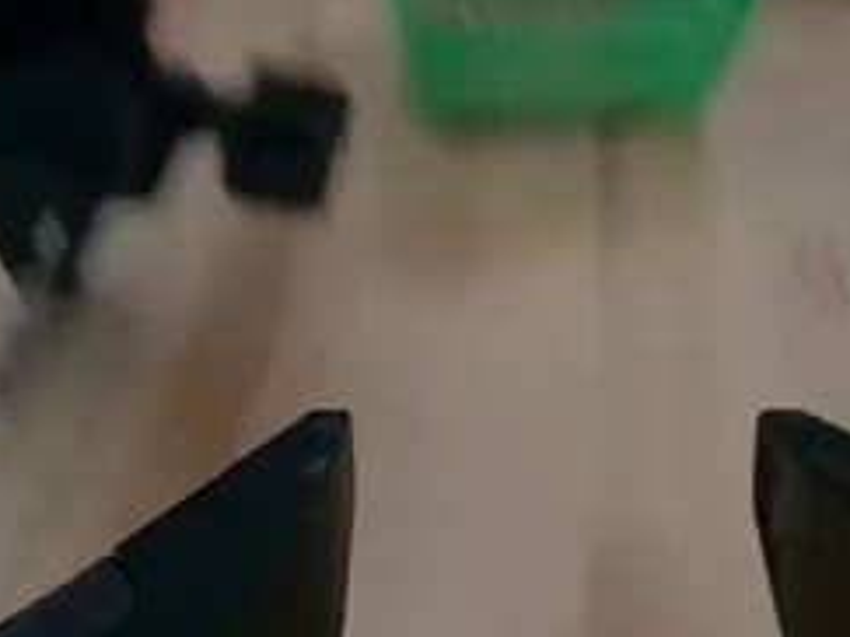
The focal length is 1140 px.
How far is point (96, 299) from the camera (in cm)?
39.9
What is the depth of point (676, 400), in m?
0.381
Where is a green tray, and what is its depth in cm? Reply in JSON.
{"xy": [585, 57], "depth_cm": 46.5}
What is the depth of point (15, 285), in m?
0.400
